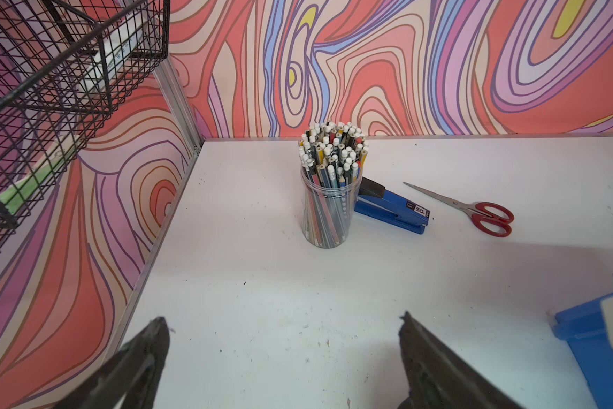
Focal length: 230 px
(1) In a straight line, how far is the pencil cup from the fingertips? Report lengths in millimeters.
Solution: About 238mm.
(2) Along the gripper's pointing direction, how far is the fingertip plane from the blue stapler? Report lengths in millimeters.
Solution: That'd be 296mm.
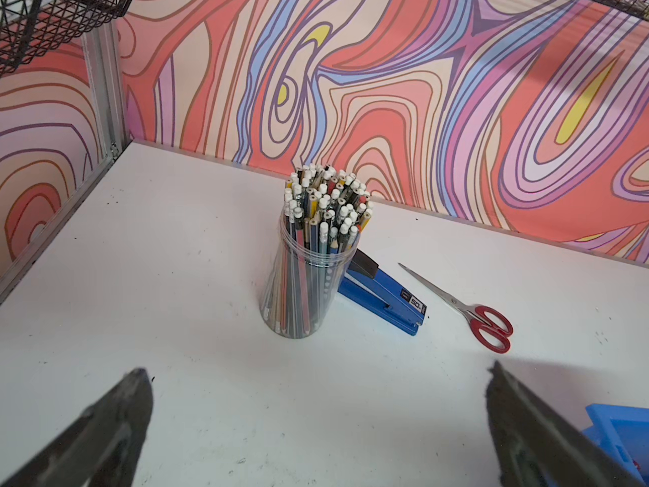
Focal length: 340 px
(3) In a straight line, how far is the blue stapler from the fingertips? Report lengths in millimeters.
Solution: About 359mm.
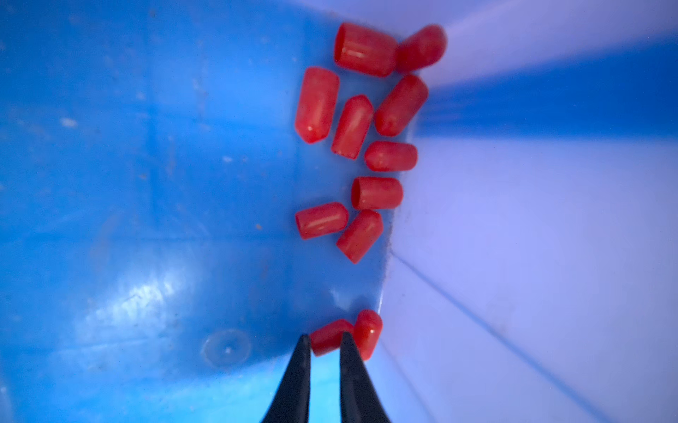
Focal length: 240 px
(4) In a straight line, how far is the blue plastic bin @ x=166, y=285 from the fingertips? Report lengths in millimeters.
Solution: About 63mm.
